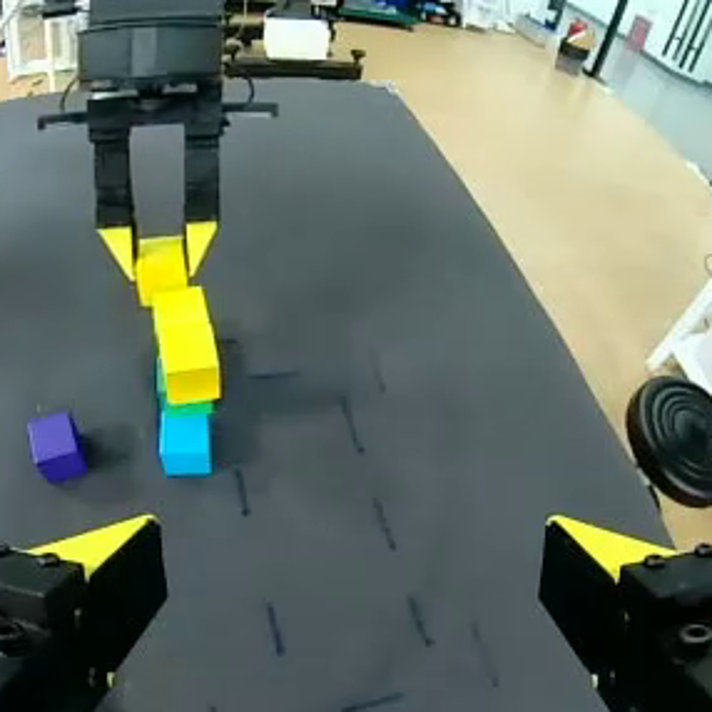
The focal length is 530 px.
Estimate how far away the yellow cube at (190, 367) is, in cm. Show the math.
True size: about 4.4 cm
Edge pixels: (184, 322), (196, 401)
Size in the image = sqrt((196 - 184)^2 + (401 - 322)^2) = 80 px
Depth = focal length * true size / size in the image = 530 * 4.4 / 80 = 29.1 cm
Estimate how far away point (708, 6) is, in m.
2.67
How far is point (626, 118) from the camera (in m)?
3.22
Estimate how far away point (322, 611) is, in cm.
27.5
